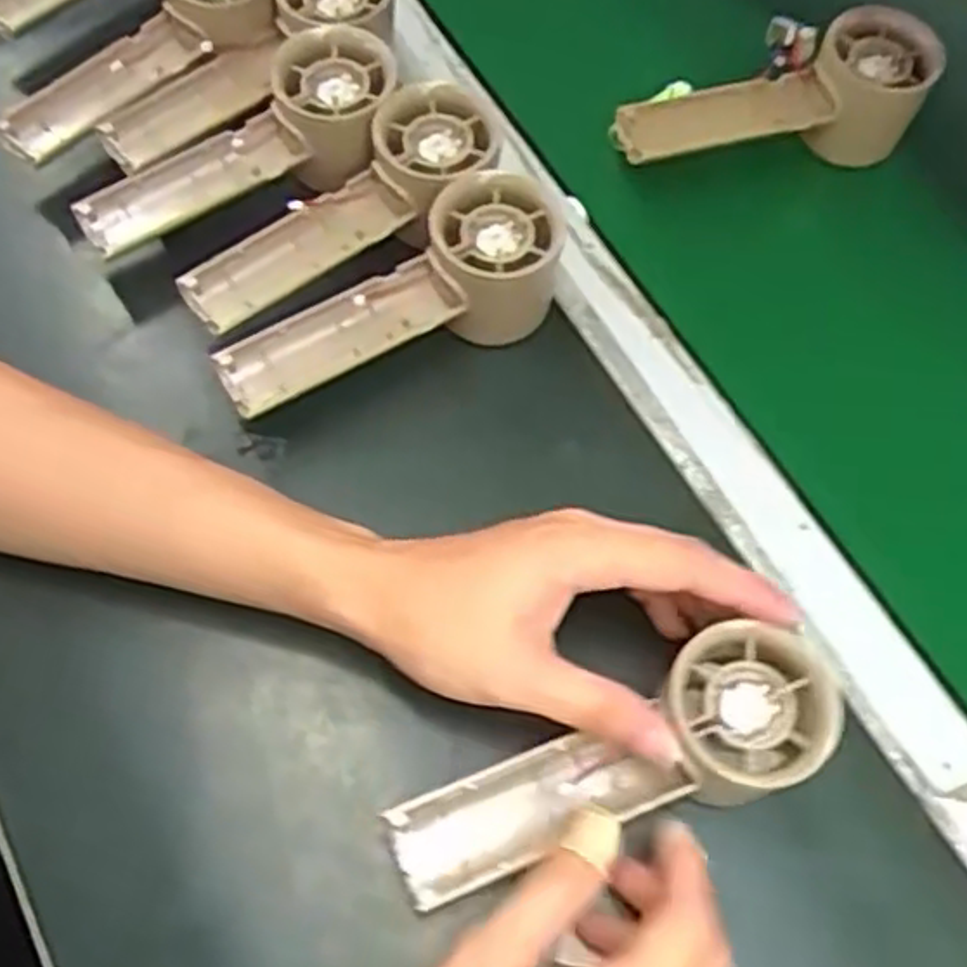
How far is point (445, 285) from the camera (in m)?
0.420
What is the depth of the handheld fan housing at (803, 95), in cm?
51.7
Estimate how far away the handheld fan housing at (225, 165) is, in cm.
47.7
